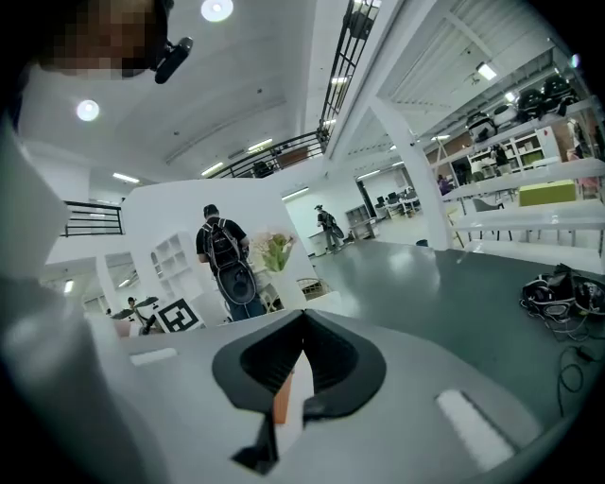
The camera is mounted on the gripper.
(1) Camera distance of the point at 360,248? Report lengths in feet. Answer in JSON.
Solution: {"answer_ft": 11.9}
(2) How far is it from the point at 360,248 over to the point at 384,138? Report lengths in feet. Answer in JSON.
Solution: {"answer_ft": 10.1}
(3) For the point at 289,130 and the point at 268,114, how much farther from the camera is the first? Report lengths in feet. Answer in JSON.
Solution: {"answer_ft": 4.4}
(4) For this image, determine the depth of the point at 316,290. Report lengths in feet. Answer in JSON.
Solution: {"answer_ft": 7.7}
